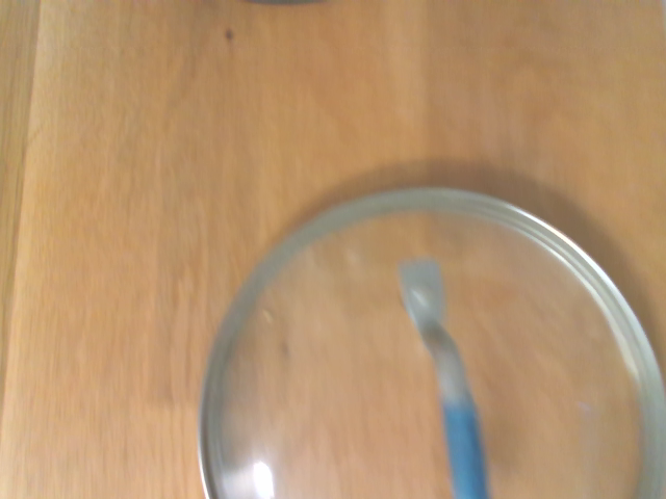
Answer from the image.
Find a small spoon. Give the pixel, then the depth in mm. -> small spoon not visible
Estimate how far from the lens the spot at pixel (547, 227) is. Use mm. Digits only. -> 231
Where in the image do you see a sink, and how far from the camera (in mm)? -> no sink visible
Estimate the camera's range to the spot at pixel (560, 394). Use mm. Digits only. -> 222
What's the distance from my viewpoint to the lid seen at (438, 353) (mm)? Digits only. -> 224
